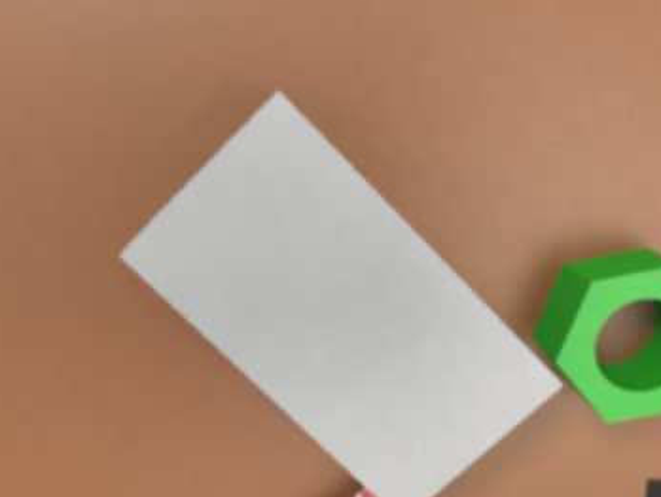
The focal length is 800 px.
What is the Euclidean distance between the point at 353,471 and the block @ 339,310?
Answer: 4 cm
From this vantage point, how far off is the point at 353,471?
Answer: 17 cm
Which of these two is further from the camera: the block @ 339,310, the point at 643,302?
Answer: the point at 643,302
what is distance of the point at 80,169 to the camera
Answer: 17 cm
Find the depth of the point at 160,331.
Answer: 18 cm
Give an estimate of the distance between the point at 241,410 and the point at 643,302.
Answer: 10 cm
How far into the scene is the point at 93,334, counting from the camera?
Answer: 18 cm
Is the point at 648,361 nearer than 9 cm to the camera or not? Write 1 for yes and 0 for no.
Answer: 0
